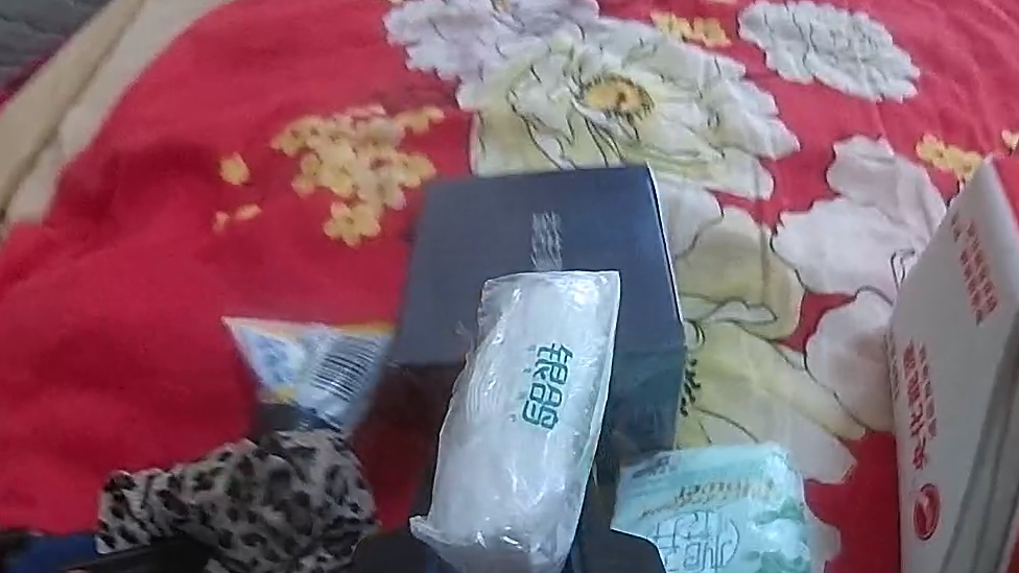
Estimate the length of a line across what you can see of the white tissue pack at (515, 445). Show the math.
True size ≈ 2.4 cm
Edge pixels: (441, 432), (592, 460)
Size in pixels = √((592 - 441)² + (460 - 432)²) = 154 px
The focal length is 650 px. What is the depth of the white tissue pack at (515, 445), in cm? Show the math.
Distance = focal length · true size / size in pixels = 650 · 2.4 / 154 = 10.1 cm
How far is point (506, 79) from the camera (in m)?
0.329
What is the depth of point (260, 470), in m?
0.156
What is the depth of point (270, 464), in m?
0.158
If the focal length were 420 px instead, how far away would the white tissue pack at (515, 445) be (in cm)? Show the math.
Distance = focal length · true size / size in pixels = 420 · 2.4 / 154 = 6.5 cm
